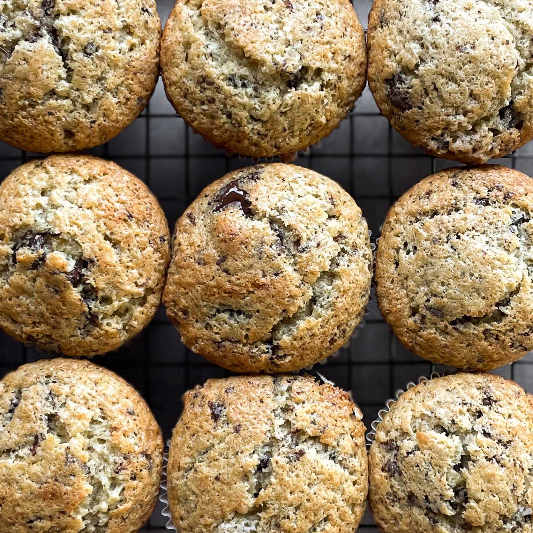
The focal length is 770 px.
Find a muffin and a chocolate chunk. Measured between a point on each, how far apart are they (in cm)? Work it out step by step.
Muffin: at (268, 270), depth ≈ 25.1 cm
Chocolate chunk: at (233, 198), depth ≈ 25.8 cm
Gap in the image plane ≈ 2.7 cm
Depth gap = 25.8 − 25.1 = 0.7 cm
Distance = √(gap in the image plane² + depth gap²) = √(2.7² + 0.7²) = 2.8 cm
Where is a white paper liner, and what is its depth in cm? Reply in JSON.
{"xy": [396, 399], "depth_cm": 28.0}
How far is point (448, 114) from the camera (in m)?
0.254
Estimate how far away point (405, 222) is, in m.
0.263
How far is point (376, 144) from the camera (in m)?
0.330
